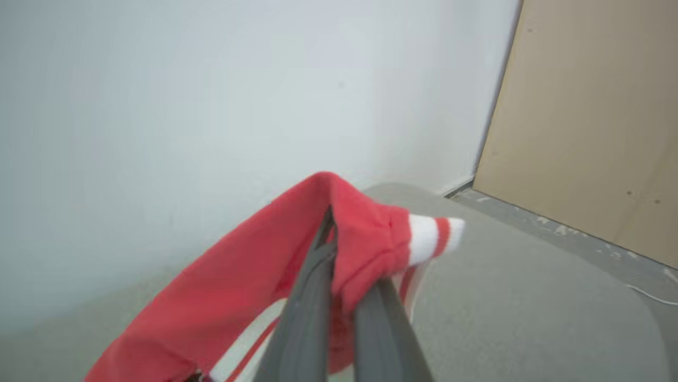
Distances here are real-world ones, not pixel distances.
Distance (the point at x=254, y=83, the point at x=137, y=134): 20.8cm
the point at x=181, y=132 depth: 42.0cm
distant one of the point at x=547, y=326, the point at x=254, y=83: The point at x=254, y=83
